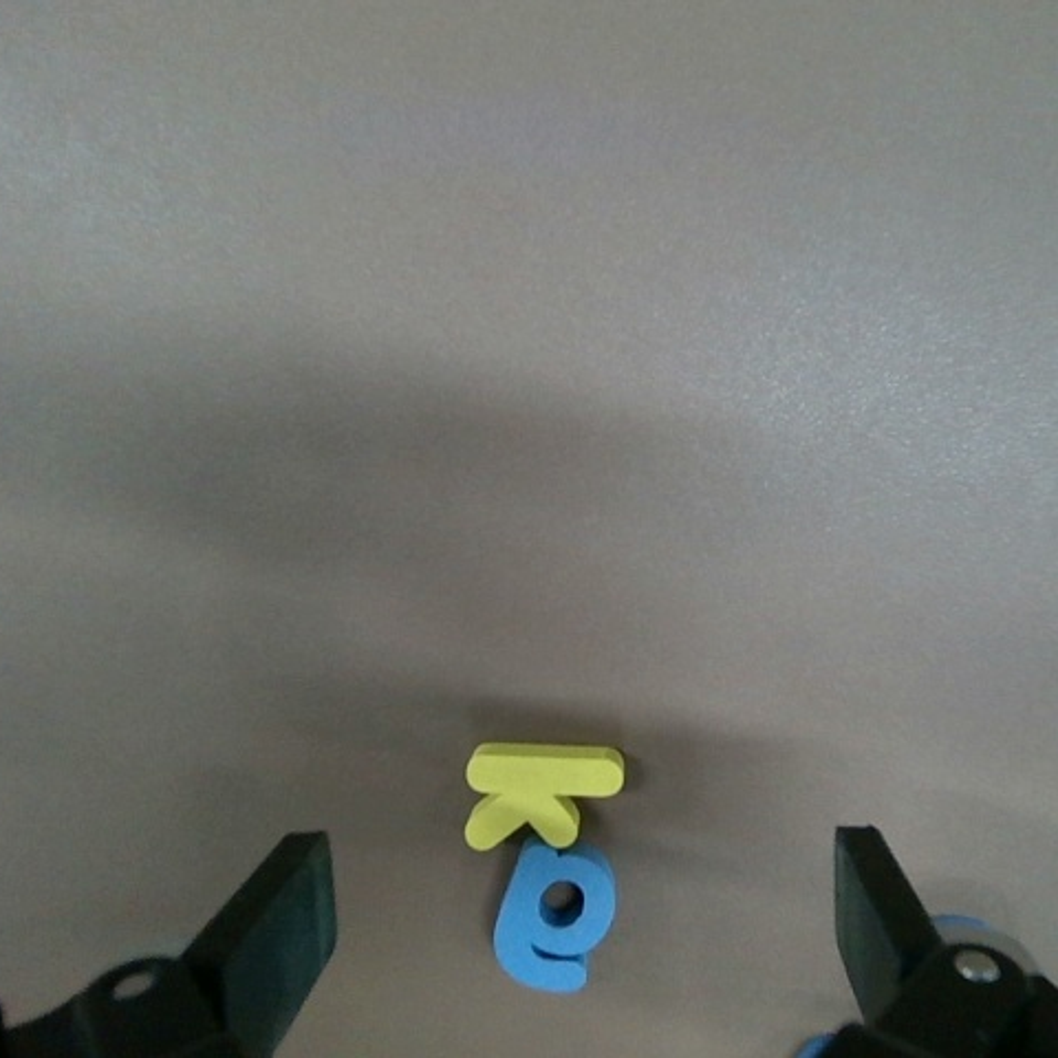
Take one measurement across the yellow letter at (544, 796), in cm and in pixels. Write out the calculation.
True size ≈ 2.1 cm
Edge pixels: (544, 743), (544, 843)
Size in the image = 843 - 743 = 100 px
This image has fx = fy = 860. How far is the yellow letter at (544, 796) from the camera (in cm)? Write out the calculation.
Distance from the camera = focal length * true size / size in the image = 860 * 2.1 / 100 = 18.1 cm
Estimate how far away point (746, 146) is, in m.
0.173
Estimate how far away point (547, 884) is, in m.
0.186
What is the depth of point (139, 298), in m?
0.174
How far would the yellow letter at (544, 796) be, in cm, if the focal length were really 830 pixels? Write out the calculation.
Distance from the camera = focal length * true size / size in the image = 830 * 2.1 / 100 = 17.4 cm
